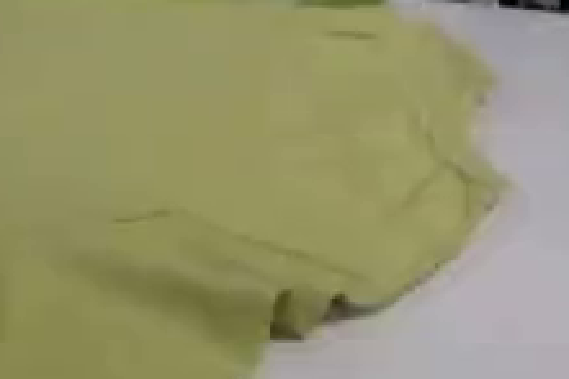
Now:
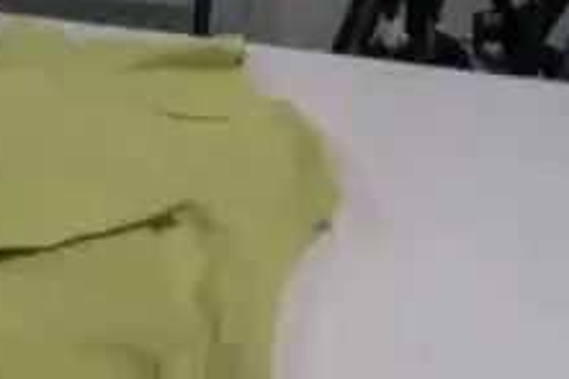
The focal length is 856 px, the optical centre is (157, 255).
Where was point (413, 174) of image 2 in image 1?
[532, 83]
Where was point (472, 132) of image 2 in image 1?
out of view
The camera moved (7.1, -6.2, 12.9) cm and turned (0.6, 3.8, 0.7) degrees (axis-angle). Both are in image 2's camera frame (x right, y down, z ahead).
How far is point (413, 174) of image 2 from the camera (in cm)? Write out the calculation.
Same point in image 1: (532, 83)
Lens distortion: small
Without the rotation = (532, 83) rotated by (-0.6, -3.8, -0.7) degrees = (463, 93)
Disparity in y = 93 - 174 = -81 px
Pixels from centre = 93 - 255 = -162 px
Depth = (focal length * move down - pixels from centre * move ahead) / disparity = (856 * (-6.2) - (-162) * 12.9) / (-81) = (-5307.2 - (-2089.8)) / (-81) = -3217.4 / (-81) = 39.7 cm
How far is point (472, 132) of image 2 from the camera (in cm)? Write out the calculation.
Same point in image 1: out of view, so can't triangulate
Depth by eye: about 44.4 cm
